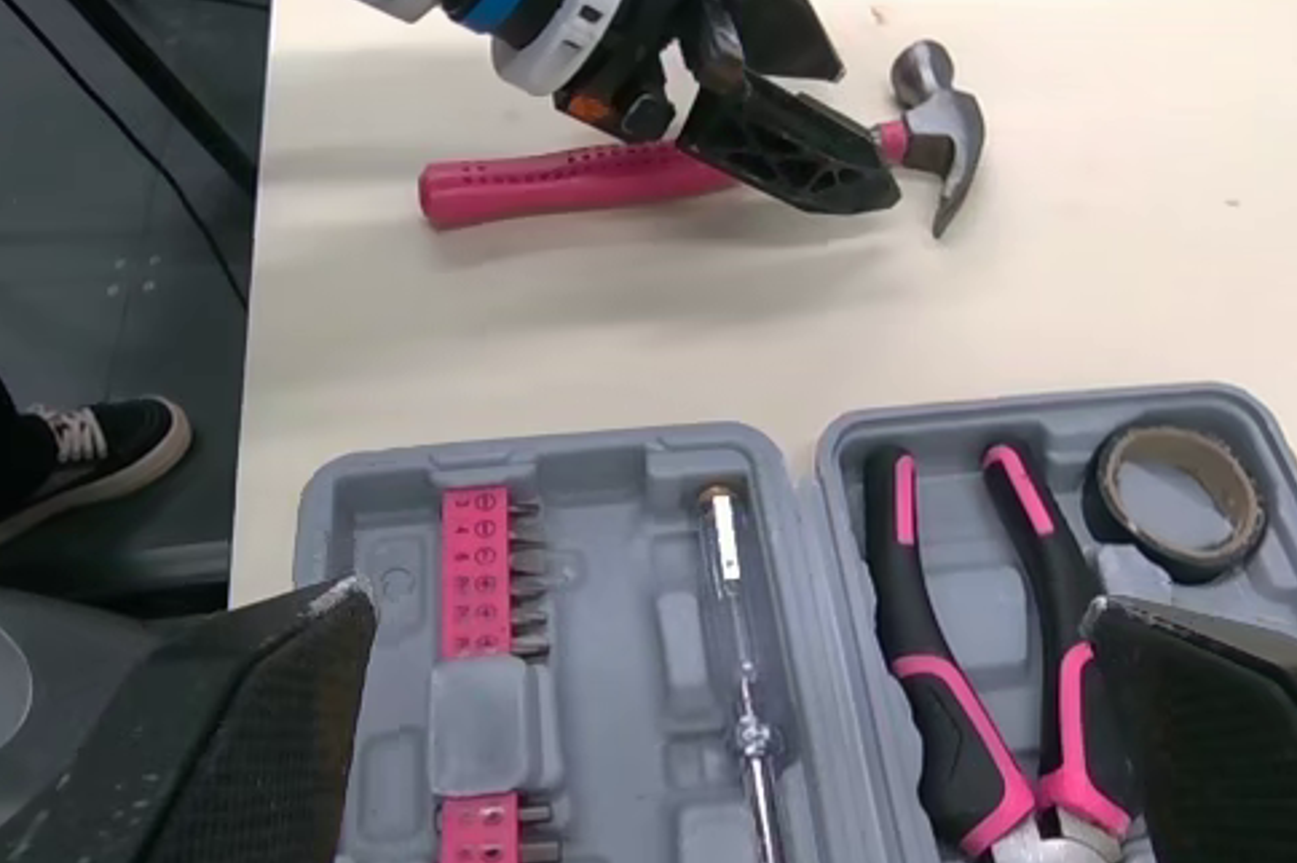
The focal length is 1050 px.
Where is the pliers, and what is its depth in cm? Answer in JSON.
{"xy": [1046, 834], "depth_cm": 21.8}
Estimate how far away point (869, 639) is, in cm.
23.6
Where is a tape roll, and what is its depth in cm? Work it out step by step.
Location: (1172, 446)
Edges: (1097, 456), (1260, 543)
Size in the image = √((1260 - 1097)² + (543 - 456)²) = 185 px
Actual size ≈ 4.3 cm
Distance from the camera = focal length · actual size / size in the image = 1050 · 4.3 / 185 = 24.4 cm
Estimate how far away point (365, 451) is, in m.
0.263
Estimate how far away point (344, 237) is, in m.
0.327
